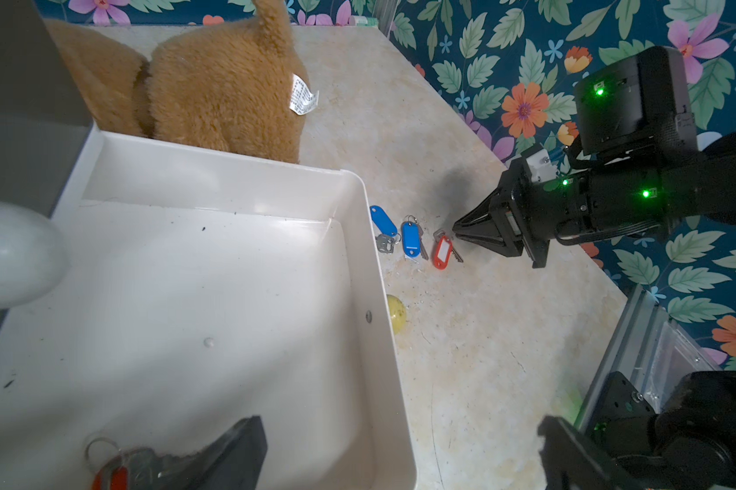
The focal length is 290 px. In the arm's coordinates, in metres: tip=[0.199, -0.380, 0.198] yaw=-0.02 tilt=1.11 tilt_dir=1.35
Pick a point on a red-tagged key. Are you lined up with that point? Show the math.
Red-tagged key: pixel (113, 484)
Spot straight below the gripper: (337, 456)
Offset right in the image: about -0.106 m
Offset up in the image: about -0.013 m
Image right, in the arm's axes = (cos(yaw), sin(yaw)) = (cos(-0.02), sin(-0.02)) = (1.000, -0.020)
Image up, in the arm's axes = (-sin(yaw), cos(yaw)) = (0.020, 1.000)
Move = offset right * image right + offset up * image up = -0.106 * (1.000, -0.020) + (-0.013) * (0.020, 1.000) = (-0.106, -0.011) m
Target = tip + move = (0.199, -0.380) + (-0.106, -0.011) = (0.093, -0.391) m
Distance to move = sqrt((-0.106)^2 + (-0.011)^2) = 0.107 m
Lined up (within 0.02 m)? 0.107 >= 0.02, so no
